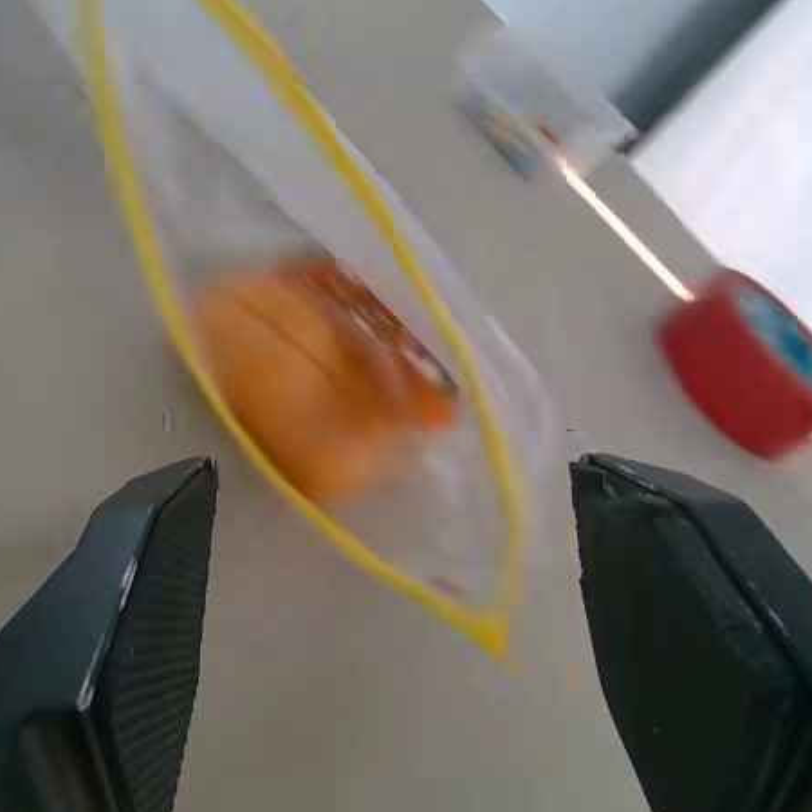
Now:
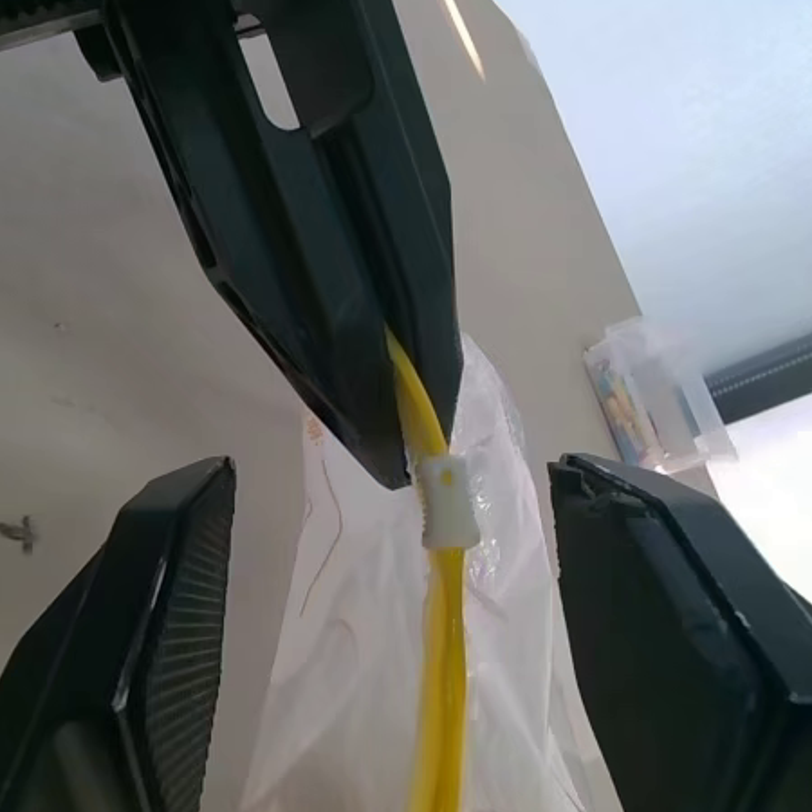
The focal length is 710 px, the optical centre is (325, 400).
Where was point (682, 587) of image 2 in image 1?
on the gripper
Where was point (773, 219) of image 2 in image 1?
out of view
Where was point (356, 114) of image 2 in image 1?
moved
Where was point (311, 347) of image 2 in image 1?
moved
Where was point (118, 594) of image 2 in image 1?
on the gripper
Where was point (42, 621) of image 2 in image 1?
on the gripper
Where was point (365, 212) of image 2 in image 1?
out of view
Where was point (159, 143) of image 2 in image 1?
out of view
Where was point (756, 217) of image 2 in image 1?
out of view
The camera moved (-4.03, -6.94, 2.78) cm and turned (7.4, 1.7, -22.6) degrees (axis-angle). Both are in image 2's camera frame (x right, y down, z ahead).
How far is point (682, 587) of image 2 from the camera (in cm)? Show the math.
In image 1: it moves with the camera, so can't triangulate
Depth ≈ 6.5 cm
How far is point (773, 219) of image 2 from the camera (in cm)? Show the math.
In image 1: out of view, so can't triangulate
Depth ≈ 81.1 cm
